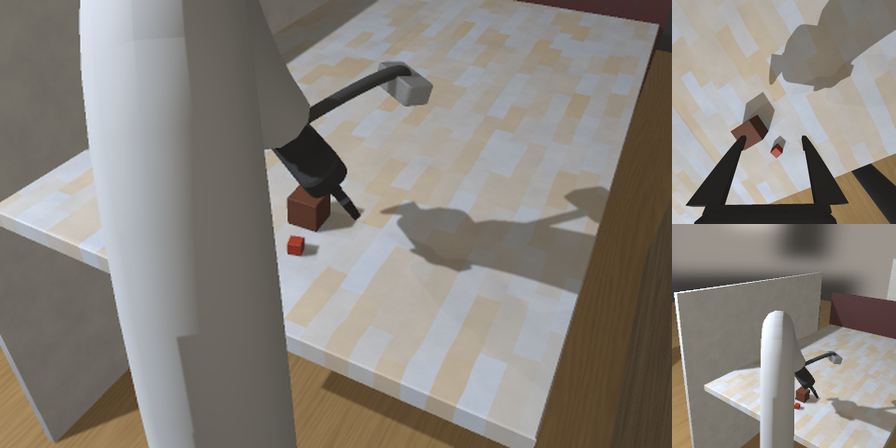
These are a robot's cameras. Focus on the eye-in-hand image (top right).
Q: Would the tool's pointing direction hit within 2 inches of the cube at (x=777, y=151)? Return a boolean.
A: False
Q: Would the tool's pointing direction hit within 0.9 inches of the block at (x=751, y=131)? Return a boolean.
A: False
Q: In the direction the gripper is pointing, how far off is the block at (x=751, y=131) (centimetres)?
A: 2.3
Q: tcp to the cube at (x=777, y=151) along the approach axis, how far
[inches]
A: 0.6
